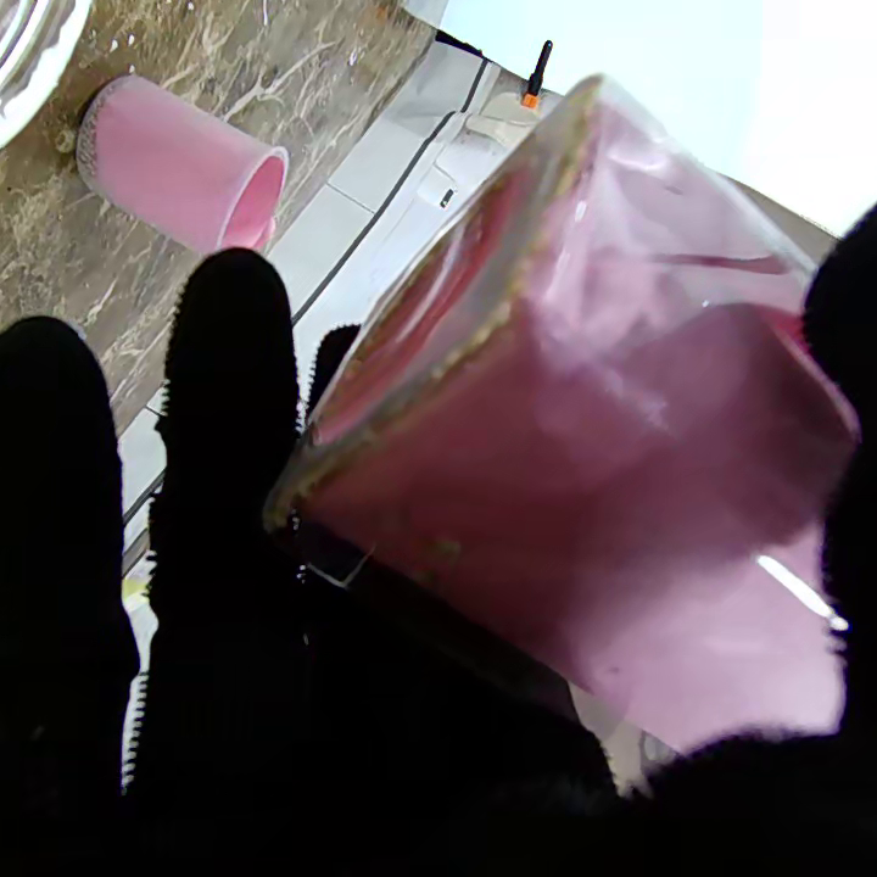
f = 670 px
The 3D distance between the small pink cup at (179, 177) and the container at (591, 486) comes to 11 in.
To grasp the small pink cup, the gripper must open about 2 in.
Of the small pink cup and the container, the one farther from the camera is the small pink cup.
